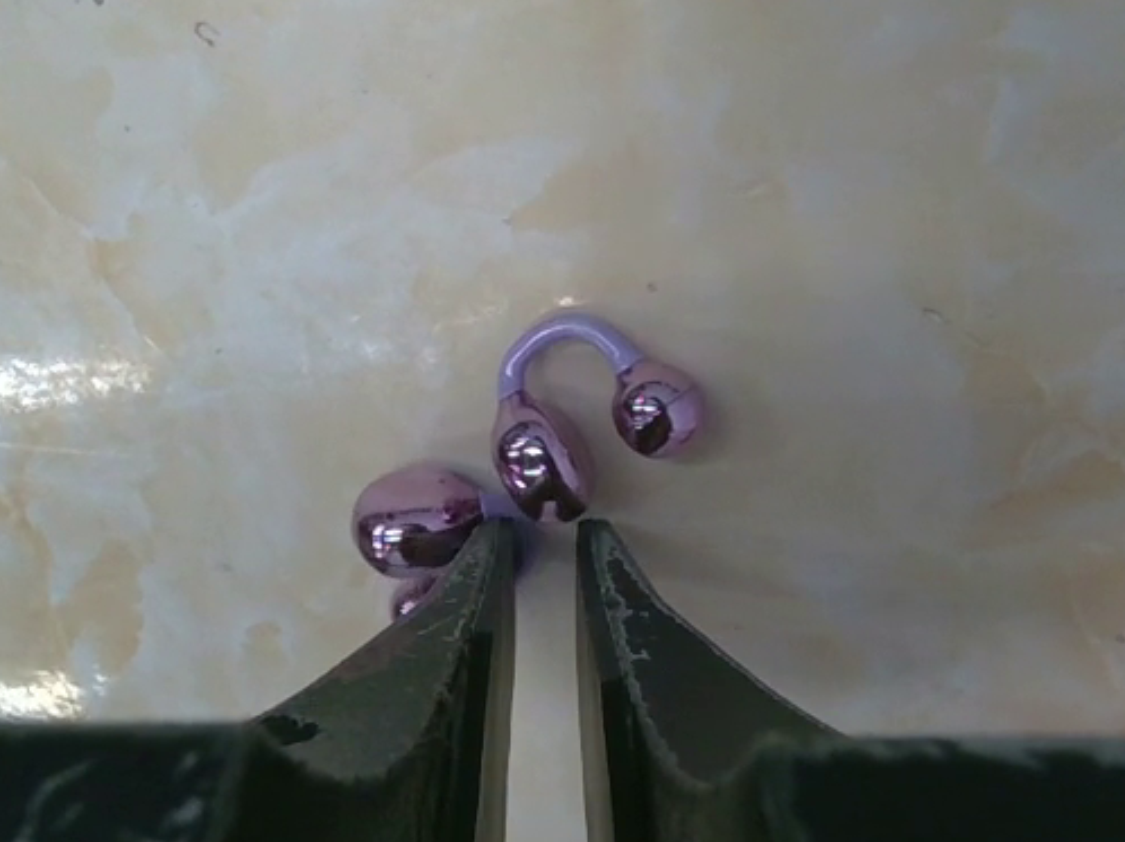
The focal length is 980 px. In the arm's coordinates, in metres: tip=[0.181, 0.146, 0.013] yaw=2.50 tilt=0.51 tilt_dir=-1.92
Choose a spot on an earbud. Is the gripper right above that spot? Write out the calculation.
Earbud: at (541, 461)
Where the gripper would land: (550, 534)
Offset right in the image ≈ 0.001 m
Offset up in the image ≈ 0.016 m
Image right, in the arm's axes = (cos(yaw), sin(yaw)) = (cos(2.50), sin(2.50)) = (-0.801, 0.598)
Image up, in the arm's axes = (-sin(yaw), cos(yaw)) = (-0.598, -0.801)
Move = offset right · image right + offset up · image up = 0.001 · (-0.801, 0.598) + 0.016 · (-0.598, -0.801) = (-0.010, -0.012) m
Goal = tip + move = (0.181, 0.146) + (-0.010, -0.012) = (0.171, 0.134) m
Length of the move = √((-0.010)² + (-0.012)²) = 0.016 m
Lined up (within 0.02 m)? 0.016 < 0.02, so yes
